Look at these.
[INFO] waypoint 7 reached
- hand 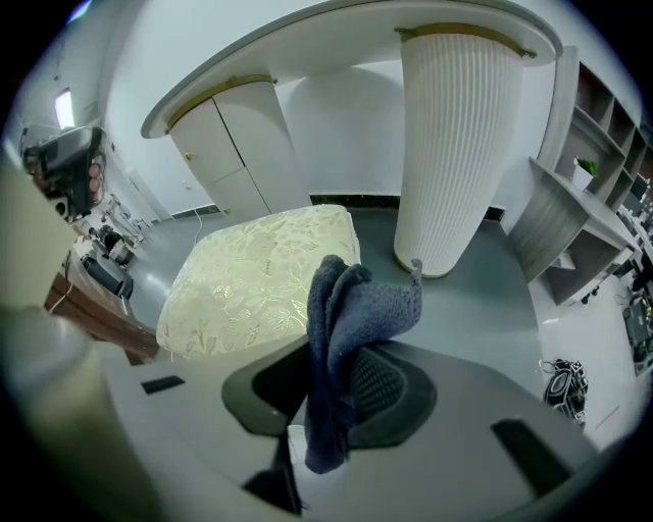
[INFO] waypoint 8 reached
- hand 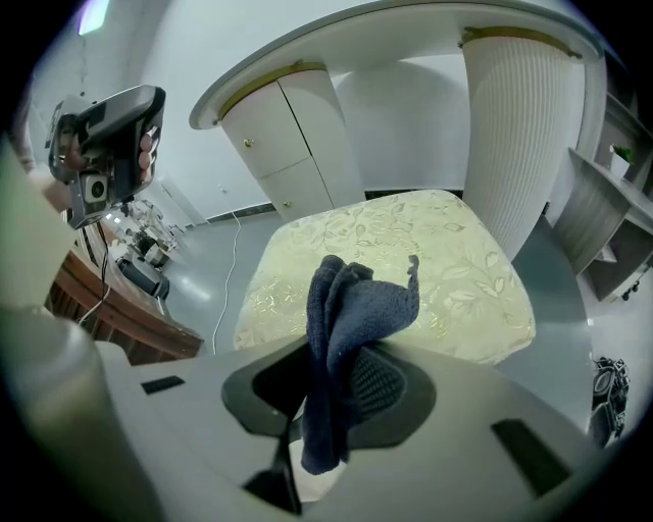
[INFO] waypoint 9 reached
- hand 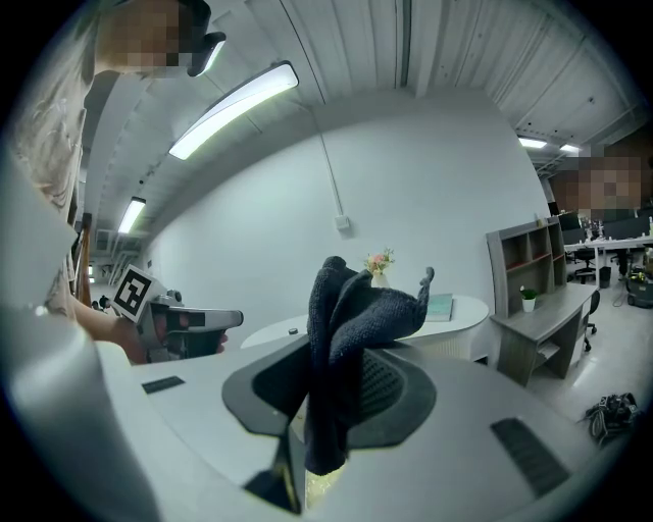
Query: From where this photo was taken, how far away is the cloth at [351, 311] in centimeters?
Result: 9.8 cm
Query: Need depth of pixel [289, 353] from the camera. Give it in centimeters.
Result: 7.6 cm
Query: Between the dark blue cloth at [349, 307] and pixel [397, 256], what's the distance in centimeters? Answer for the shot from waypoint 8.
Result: 9.7 cm
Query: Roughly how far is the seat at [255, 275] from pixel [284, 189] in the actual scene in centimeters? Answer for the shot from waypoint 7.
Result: 46.1 cm
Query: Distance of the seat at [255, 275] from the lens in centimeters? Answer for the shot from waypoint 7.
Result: 18.7 cm
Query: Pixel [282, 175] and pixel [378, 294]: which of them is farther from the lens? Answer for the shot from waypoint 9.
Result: pixel [282, 175]
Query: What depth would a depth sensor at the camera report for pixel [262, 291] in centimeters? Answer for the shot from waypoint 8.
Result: 20.5 cm
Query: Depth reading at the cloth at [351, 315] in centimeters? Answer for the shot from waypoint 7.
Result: 9.2 cm
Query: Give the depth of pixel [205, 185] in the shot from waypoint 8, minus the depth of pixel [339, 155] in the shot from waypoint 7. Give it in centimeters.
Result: 81.6 cm
